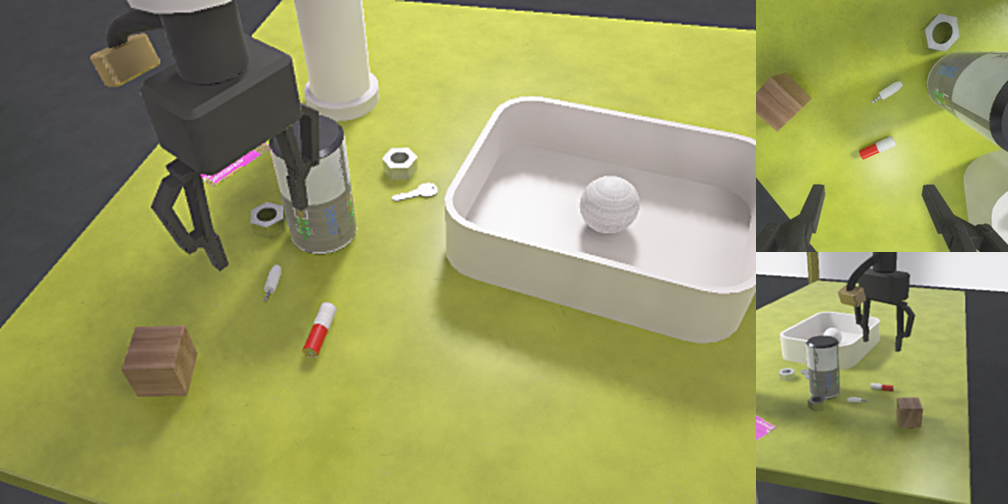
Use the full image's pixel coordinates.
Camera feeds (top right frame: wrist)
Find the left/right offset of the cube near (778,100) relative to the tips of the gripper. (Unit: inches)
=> Left: 3.7 in.
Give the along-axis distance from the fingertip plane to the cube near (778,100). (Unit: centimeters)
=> Approx. 7.5 cm.
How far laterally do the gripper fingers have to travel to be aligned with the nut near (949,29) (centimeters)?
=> Right: 8.4 cm.
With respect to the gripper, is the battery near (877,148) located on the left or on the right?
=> Right.
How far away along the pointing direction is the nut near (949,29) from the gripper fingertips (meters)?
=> Approx. 0.109 m.
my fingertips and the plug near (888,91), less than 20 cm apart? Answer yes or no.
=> Yes.
